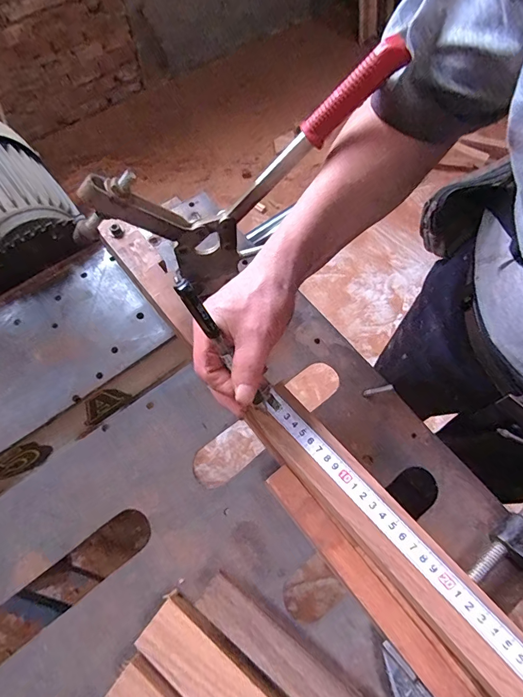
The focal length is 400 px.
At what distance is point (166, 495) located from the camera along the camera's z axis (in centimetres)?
39.6

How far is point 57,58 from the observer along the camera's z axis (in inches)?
57.56

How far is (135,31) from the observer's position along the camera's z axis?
155.8 centimetres

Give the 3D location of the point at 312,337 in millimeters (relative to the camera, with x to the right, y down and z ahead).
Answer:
(60, -13, 468)

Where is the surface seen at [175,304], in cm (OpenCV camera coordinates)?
(-9.5, -4.9, 43.8)

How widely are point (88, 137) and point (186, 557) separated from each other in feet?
6.259

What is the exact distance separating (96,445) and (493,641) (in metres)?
0.378

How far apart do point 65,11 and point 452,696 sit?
76.96 inches

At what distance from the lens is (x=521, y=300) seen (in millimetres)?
332

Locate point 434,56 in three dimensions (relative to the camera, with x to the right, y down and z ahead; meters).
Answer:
(0.134, -0.227, 0.307)

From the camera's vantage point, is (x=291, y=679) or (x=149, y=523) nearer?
(x=291, y=679)

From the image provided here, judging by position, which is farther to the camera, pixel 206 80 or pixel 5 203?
pixel 206 80

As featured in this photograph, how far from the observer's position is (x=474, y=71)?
11.71 inches

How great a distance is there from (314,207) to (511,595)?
39.7 cm

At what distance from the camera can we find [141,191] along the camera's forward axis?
1494 mm

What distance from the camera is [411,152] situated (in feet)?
1.143

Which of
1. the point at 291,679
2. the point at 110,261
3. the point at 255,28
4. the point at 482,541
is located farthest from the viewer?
the point at 255,28

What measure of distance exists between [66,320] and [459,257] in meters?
0.486

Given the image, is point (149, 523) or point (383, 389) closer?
point (149, 523)

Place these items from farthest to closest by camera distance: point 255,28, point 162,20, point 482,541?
1. point 255,28
2. point 162,20
3. point 482,541

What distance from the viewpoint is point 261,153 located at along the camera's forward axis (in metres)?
1.612

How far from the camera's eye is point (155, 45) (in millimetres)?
1642

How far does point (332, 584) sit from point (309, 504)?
81 millimetres
